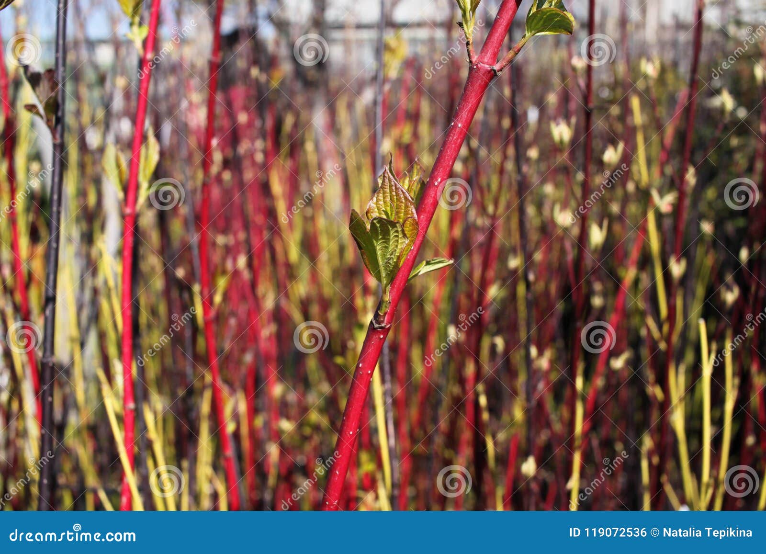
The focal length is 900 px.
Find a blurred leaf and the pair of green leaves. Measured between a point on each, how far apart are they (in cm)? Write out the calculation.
Blurred leaf: at (147, 166), depth ~ 39.0 cm
Pair of green leaves: at (391, 228), depth ~ 24.3 cm
Difference in the image plane ~ 11.0 cm
Depth difference = 39.0 - 24.3 = 14.7 cm
Distance = sqrt(difference in the image plane**2 + depth difference**2) = sqrt(11.0**2 + 14.7**2) = 18.4 cm
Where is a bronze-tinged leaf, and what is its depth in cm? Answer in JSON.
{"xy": [390, 200], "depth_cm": 25.0}
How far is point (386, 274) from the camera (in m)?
0.25
